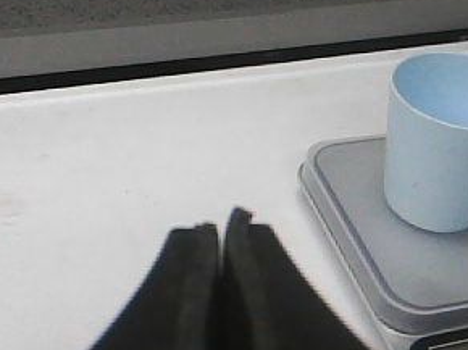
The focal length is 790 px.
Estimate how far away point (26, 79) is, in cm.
61.4
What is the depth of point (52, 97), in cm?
60.7
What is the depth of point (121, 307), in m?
0.44
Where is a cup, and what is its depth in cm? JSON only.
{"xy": [460, 110], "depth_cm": 45.6}
